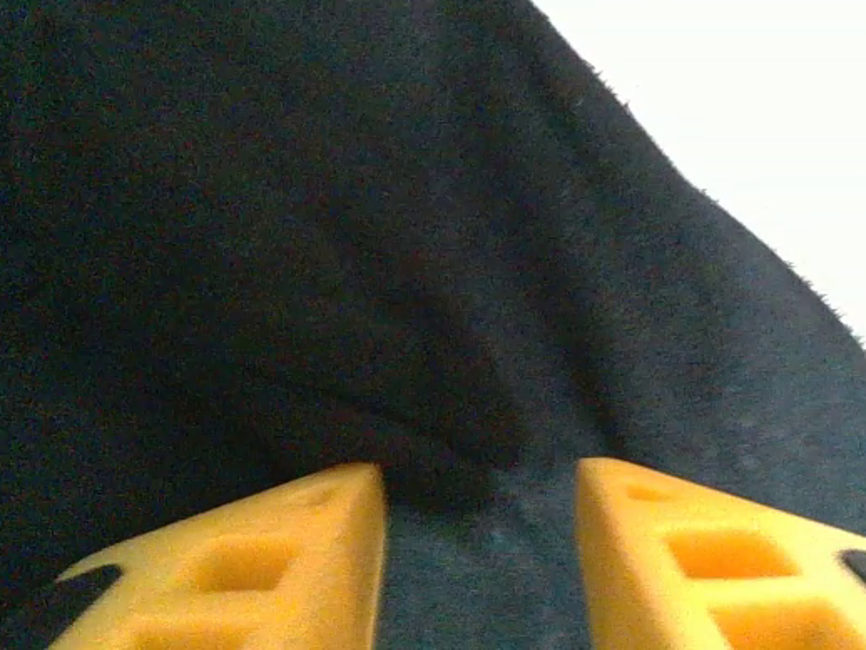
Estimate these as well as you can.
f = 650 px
Before grasping the black cloth @ (290, 203), what lateral and vertical alignment move is needed (centimetres)?
left 3.0, up 3.3

Depth of the black cloth @ (290, 203) from the viewer (centimetres)?
10.3

